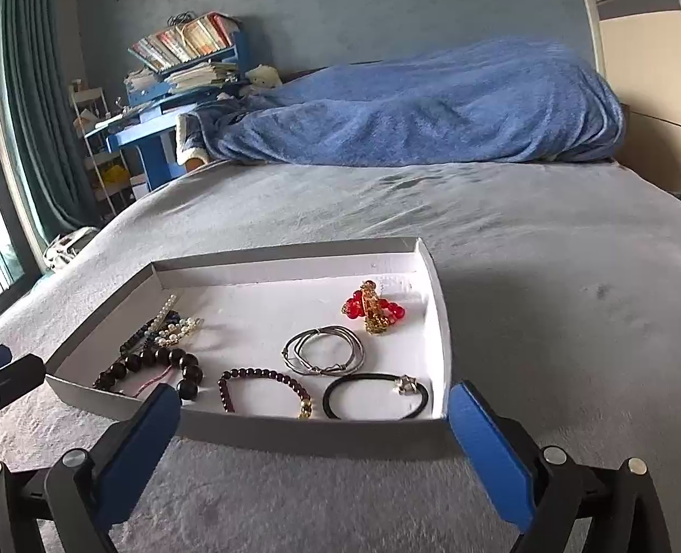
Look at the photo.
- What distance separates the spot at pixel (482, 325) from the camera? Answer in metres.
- Depth: 0.24 m.
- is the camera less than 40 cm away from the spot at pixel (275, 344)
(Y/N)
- Y.
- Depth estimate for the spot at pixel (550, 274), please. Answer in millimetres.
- Roughly 285 mm.
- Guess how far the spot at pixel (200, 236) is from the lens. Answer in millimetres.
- Its depth is about 502 mm.
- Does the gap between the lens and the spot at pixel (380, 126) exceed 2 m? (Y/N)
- N.
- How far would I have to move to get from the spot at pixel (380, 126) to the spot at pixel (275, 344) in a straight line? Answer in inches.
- 31 in
